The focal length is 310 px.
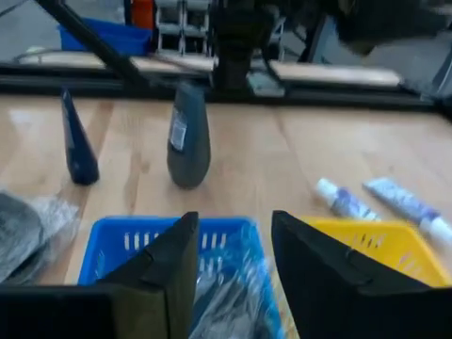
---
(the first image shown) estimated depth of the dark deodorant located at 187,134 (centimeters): 27.3
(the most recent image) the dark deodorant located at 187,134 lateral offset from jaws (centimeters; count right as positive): -2.7
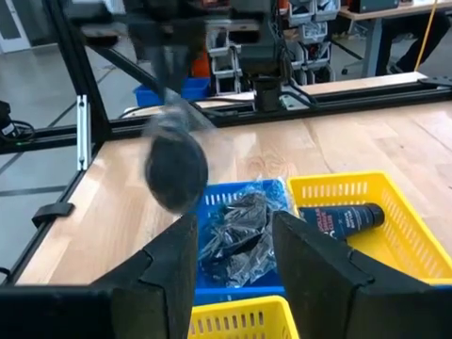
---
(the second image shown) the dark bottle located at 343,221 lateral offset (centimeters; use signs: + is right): 13.7
